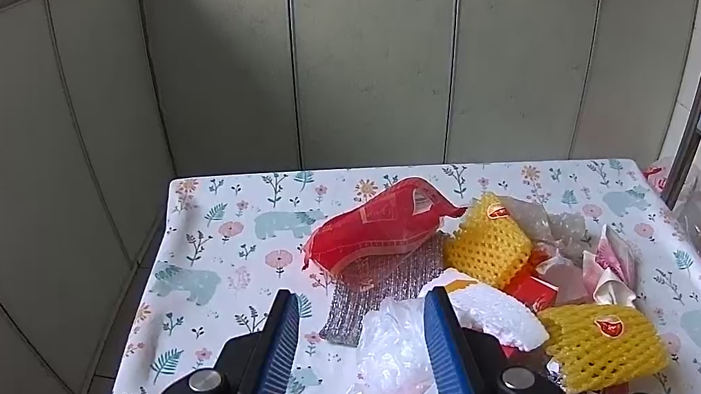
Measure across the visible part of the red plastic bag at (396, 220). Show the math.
Physical span ≈ 10.0 cm
Edge pixels: (318, 264), (442, 195)
Apparent span = √((442 - 318)² + (264 - 195)²) = 142 px
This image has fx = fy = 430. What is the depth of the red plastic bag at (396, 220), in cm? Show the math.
Depth = focal length · physical span / apparent span = 430 · 10.0 / 142 = 30.3 cm
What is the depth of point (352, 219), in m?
0.278
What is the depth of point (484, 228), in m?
0.305
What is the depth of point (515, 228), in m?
0.281
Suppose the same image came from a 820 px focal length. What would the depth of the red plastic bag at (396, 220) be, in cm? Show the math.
Depth = focal length · physical span / apparent span = 820 · 10.0 / 142 = 57.7 cm
